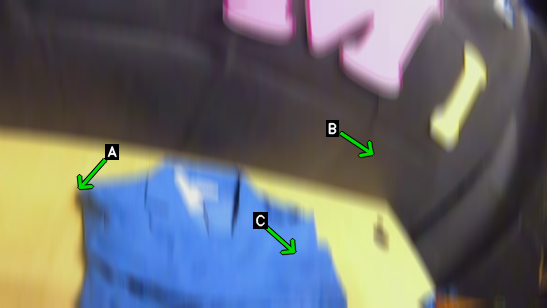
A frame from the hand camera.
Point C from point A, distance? 32.2 centimeters.
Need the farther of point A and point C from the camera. Point C.
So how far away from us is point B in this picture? 70.7 centimeters.
